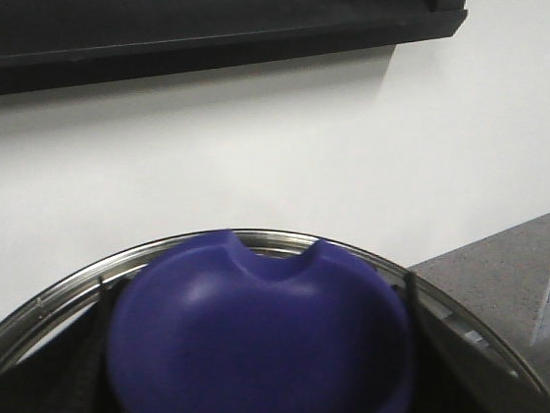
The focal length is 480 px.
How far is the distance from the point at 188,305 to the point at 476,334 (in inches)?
5.30

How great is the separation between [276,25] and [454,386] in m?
0.317

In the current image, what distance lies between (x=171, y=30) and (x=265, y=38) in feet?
0.220

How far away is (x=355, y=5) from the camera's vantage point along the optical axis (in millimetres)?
384

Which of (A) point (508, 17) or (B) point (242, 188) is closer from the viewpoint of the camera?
(B) point (242, 188)

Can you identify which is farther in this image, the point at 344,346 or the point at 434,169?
the point at 434,169

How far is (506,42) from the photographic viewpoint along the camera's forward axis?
554 mm

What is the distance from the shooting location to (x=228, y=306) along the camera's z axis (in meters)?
0.094

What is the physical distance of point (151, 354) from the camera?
85 millimetres

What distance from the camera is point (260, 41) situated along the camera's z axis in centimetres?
33.6

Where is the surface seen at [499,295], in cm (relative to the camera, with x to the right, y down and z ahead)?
(26.2, 10.4, 58.2)

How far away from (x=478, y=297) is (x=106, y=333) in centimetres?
56.9

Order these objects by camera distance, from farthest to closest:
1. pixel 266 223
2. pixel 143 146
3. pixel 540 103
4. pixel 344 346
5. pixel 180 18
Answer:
pixel 540 103, pixel 266 223, pixel 143 146, pixel 180 18, pixel 344 346

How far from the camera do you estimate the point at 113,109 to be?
369 millimetres

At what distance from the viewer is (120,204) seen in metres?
0.405

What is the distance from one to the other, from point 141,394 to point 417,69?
1.622 feet

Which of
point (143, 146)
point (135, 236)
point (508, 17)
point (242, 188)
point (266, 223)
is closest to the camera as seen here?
point (143, 146)

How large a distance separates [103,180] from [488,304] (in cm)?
44.5

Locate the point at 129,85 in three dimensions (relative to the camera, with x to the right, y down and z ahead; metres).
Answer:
(-0.113, -0.094, 0.369)

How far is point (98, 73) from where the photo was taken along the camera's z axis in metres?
0.293

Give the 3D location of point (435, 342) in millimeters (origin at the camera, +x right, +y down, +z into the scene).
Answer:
(27, 22, 82)

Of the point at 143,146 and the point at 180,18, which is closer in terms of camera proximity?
the point at 180,18

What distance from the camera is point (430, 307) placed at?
197 mm
